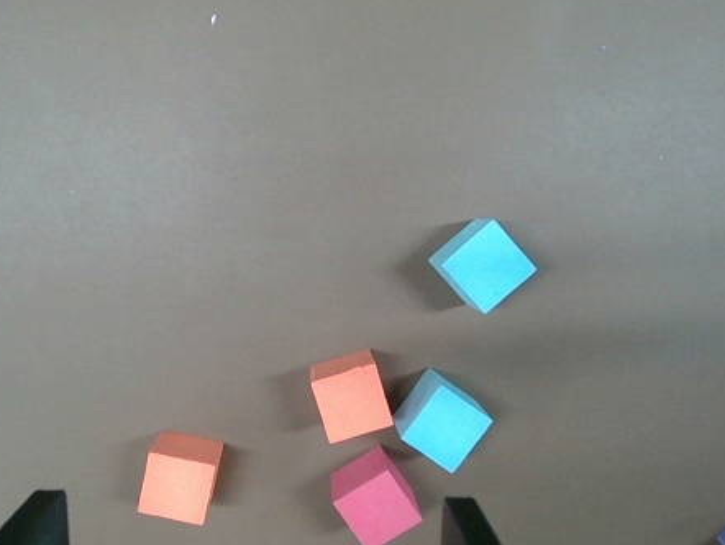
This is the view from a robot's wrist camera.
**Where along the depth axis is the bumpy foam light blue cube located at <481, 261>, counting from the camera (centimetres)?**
I'd say 54.4cm.

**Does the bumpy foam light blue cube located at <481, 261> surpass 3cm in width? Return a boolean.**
true

